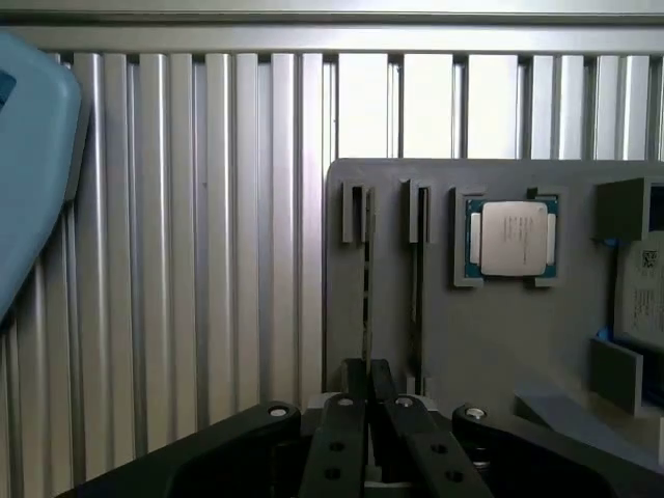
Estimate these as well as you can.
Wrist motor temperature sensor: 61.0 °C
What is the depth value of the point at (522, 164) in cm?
24.3 centimetres

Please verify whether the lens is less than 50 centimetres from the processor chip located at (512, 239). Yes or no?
Yes

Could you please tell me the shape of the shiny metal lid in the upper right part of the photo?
Roughly square, with rounded corners

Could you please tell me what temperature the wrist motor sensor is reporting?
The wrist motor temperature sensor is reporting 61.0 °C.

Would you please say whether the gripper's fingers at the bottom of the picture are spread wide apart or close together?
The gripper's fingers are close together.

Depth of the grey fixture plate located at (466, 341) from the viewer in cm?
24.6 centimetres

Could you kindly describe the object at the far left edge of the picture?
It is a light blue, smooth object with a rounded edge, only partly in view.

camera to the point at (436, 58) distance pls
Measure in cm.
24.8 centimetres

